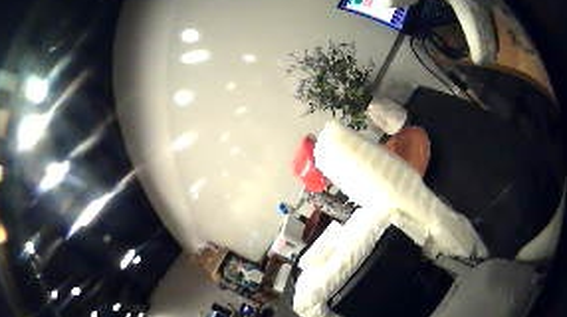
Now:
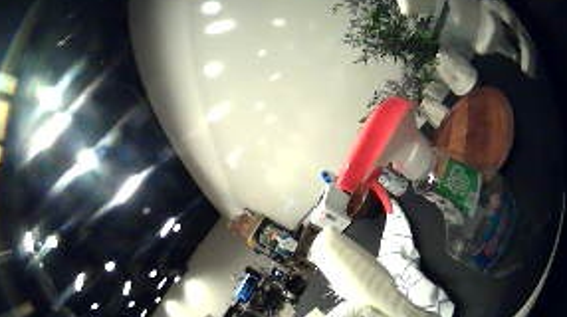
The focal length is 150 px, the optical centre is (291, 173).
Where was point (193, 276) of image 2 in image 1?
[157, 313]
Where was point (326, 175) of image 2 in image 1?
[283, 207]
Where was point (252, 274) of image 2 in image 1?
[220, 310]
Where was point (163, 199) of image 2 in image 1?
[123, 228]
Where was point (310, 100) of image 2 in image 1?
[270, 138]
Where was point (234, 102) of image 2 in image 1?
[202, 135]
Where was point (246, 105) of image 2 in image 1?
[213, 140]
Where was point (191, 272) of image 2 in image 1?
[154, 309]
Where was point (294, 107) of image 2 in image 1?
[256, 145]
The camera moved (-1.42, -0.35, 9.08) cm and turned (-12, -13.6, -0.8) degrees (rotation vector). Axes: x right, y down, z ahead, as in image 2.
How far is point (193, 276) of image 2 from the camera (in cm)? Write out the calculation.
Match in image 1: (157, 313)
Lens distortion: too large to triangulate
Depth ≈ 423.5 cm
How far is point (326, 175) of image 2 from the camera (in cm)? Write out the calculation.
Match in image 1: (283, 207)
Lens distortion: small
Corrected for the turn = (283, 207) rotated by (12, 13.6, 0.8) degrees = (319, 175)
Parallax in x = 319 − 326 = -7 px, too small to triangulate
Depth ≈ 73.6 cm
